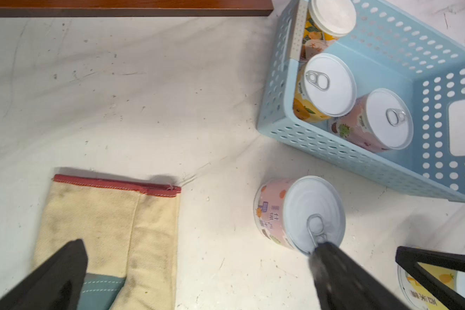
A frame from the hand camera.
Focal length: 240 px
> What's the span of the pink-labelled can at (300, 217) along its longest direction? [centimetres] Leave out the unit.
9.5
